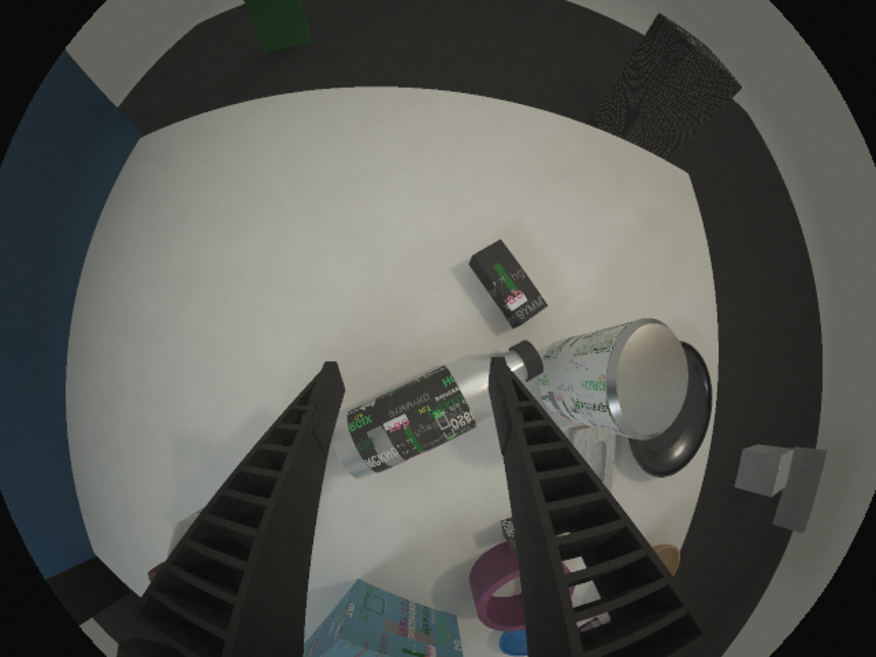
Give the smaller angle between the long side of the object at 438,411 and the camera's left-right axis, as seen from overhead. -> 27°.
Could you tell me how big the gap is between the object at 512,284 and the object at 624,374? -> 3.2 centimeters.
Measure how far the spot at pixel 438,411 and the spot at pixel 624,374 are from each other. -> 11.6 centimeters.
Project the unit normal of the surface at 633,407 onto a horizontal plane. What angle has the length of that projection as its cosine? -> 90°.
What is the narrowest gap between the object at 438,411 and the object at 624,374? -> 0.7 centimeters.
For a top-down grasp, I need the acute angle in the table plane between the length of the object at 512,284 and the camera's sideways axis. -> 57°.
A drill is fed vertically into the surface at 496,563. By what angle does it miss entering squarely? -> 90°.
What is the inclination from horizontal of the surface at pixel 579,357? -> 90°.
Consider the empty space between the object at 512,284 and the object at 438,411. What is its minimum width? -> 1.2 centimeters.
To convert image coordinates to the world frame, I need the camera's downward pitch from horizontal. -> 81°.
